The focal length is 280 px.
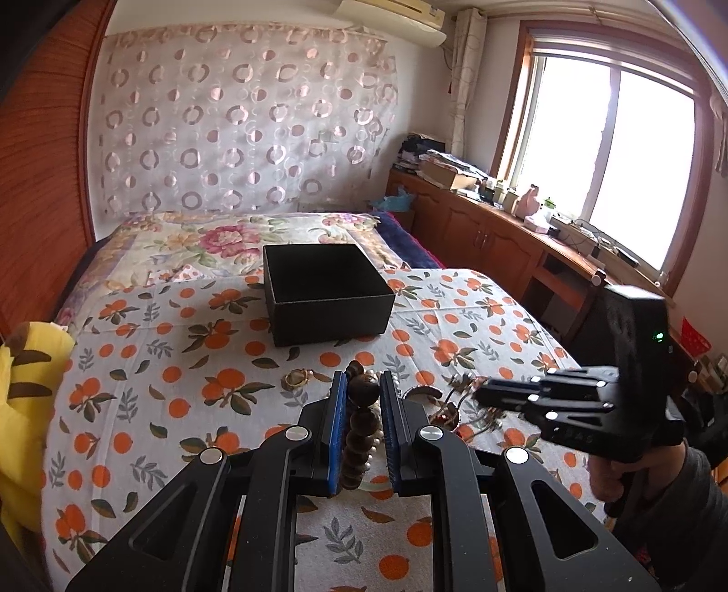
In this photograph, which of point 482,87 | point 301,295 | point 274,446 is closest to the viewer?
point 274,446

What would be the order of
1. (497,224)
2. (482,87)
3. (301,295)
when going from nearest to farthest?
(301,295) < (497,224) < (482,87)

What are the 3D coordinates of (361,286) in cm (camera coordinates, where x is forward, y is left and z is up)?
(35.8, 0.2, 3.0)

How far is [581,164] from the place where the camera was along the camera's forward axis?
1.215 meters

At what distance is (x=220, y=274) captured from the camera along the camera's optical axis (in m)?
0.842

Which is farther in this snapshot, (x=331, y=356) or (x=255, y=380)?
(x=331, y=356)

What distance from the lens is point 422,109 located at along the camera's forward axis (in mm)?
1916

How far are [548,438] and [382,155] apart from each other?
93.12 inches

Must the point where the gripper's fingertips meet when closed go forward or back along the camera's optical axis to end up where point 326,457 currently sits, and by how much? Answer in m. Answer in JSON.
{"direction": "back", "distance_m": 0.064}

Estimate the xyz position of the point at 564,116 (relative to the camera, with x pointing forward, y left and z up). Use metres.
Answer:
(1.191, -1.379, 1.324)

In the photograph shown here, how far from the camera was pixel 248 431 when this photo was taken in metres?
0.198

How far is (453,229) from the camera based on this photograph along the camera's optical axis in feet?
5.548

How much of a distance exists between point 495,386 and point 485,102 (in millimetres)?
2351

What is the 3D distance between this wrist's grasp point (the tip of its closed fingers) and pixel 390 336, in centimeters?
20.0

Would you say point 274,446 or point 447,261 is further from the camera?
point 447,261

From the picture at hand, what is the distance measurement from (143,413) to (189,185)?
6.583ft

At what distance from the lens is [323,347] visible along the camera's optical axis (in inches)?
11.57

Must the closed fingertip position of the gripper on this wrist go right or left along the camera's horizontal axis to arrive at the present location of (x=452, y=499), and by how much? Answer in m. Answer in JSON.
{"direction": "right", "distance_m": 0.019}

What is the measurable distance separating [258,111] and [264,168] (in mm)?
443

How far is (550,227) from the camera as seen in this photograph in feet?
4.361

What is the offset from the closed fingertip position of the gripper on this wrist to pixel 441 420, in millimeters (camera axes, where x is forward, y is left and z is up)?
(99, -69, -63)

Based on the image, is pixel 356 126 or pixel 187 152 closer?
pixel 187 152

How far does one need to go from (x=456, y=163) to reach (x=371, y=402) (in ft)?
6.336

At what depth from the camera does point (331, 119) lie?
172.7 cm

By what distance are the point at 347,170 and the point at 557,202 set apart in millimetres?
1585

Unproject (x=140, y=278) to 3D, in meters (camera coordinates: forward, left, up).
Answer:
(0.691, 0.724, 0.104)

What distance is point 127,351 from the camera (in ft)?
0.720
